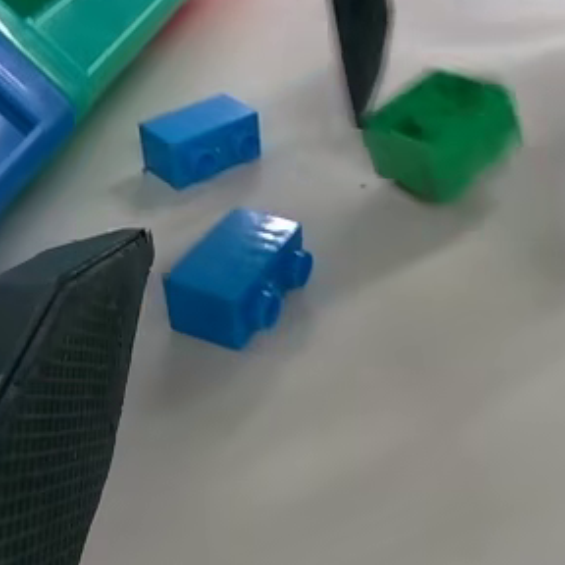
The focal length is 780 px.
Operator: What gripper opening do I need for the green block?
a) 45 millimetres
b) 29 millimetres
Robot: a
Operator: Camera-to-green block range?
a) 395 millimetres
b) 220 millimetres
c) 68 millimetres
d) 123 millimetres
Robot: b
